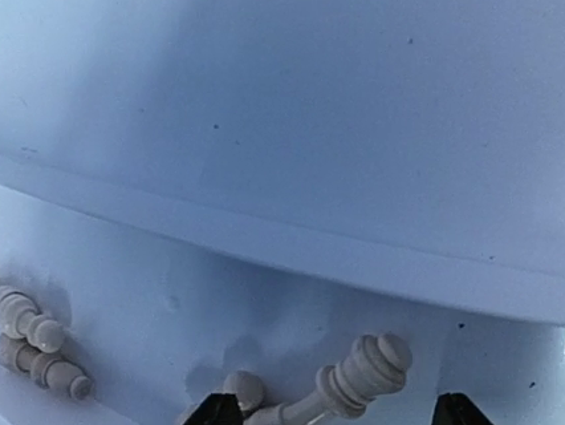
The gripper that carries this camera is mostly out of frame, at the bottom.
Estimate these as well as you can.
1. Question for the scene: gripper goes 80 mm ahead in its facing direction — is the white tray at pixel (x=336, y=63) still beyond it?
no
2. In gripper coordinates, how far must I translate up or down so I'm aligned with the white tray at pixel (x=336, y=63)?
up: 70 mm
